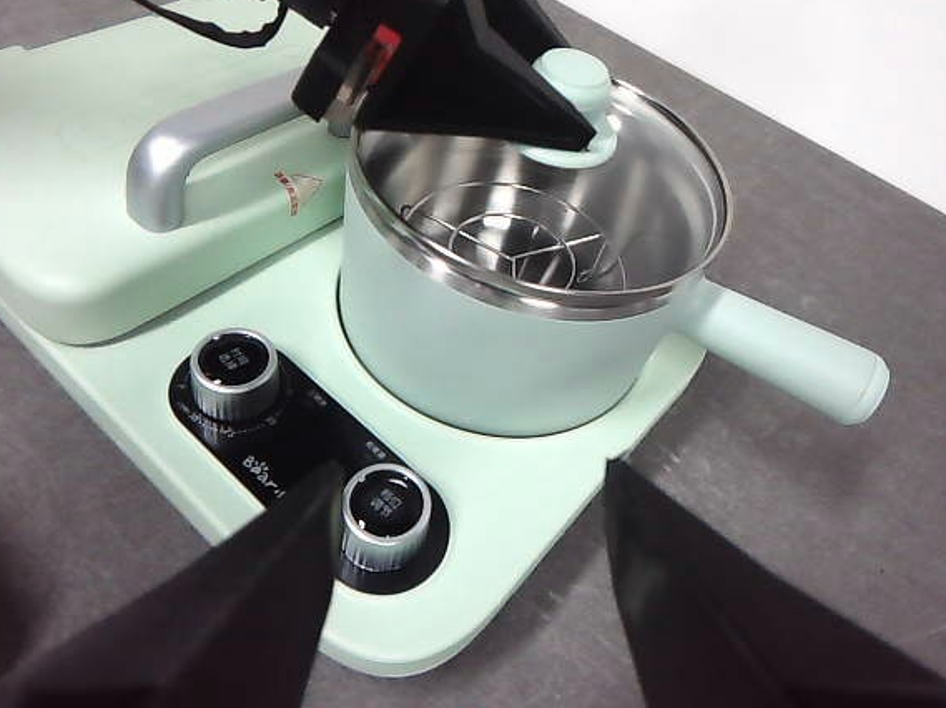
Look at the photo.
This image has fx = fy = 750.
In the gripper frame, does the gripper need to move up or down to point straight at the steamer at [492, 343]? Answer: down
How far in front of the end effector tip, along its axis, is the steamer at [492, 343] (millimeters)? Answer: ~150 millimeters
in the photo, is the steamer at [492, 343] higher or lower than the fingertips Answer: higher
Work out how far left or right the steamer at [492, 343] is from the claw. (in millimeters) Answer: 7 millimeters to the right
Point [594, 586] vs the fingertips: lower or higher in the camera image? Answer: lower
